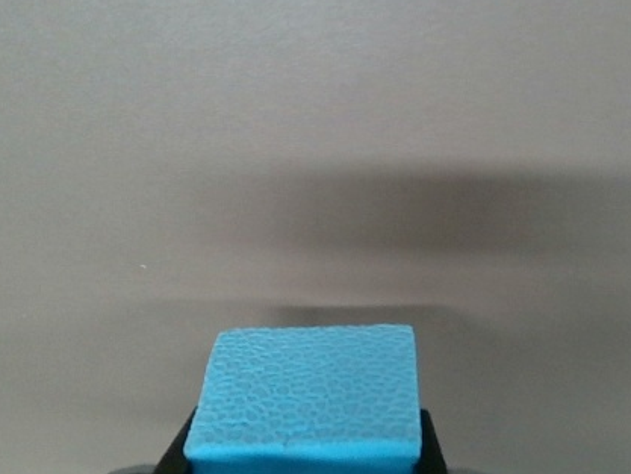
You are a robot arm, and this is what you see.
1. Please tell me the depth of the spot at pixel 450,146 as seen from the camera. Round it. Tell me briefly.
Around 21 cm.
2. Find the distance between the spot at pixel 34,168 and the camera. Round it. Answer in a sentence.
I'd say 23 cm.
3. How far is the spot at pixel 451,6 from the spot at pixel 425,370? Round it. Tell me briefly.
Around 14 cm, point to point.
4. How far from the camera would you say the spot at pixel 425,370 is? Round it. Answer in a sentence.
The depth is 24 cm.
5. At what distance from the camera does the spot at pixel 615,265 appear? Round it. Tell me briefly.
22 cm.
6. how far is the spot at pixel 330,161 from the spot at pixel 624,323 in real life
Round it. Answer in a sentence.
It comes to 13 cm.
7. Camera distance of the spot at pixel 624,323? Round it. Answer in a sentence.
That's 22 cm.
